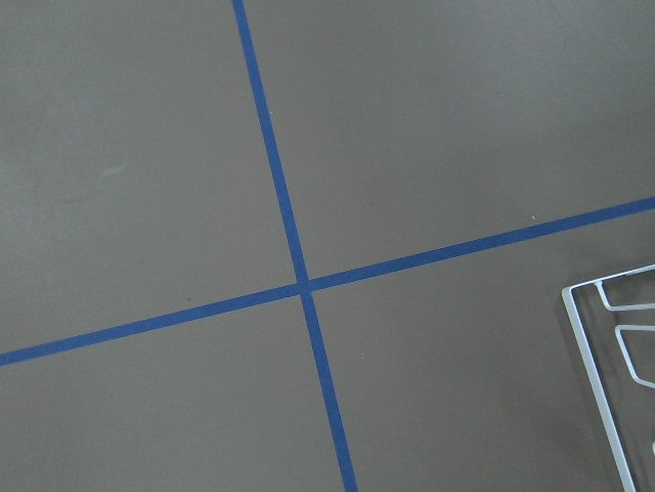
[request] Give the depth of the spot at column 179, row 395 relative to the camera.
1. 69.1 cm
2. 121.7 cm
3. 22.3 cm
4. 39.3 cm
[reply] 4
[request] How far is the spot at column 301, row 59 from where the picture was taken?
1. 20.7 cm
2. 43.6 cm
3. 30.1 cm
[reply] 2
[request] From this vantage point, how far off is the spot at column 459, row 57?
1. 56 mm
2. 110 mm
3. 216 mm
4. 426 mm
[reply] 4
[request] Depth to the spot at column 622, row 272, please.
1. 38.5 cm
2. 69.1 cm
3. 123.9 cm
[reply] 1
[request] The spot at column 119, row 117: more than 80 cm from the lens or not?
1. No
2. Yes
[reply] 1
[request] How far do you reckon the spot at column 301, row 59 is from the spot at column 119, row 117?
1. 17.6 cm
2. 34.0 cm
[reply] 1
